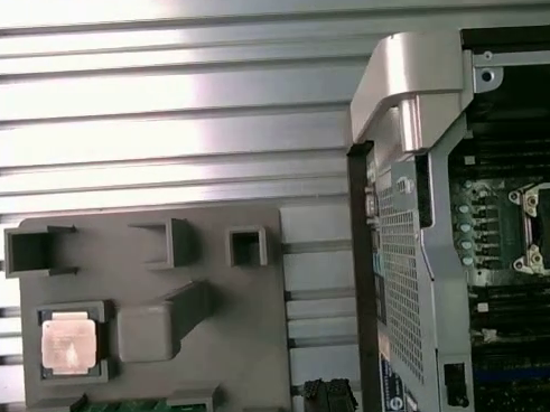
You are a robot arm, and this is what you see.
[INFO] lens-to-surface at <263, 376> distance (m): 0.36
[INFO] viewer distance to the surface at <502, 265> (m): 0.35
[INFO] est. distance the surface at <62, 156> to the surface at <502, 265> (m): 0.38
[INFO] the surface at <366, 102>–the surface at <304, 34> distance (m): 0.16
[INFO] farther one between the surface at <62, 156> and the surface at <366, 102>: surface at <62, 156>
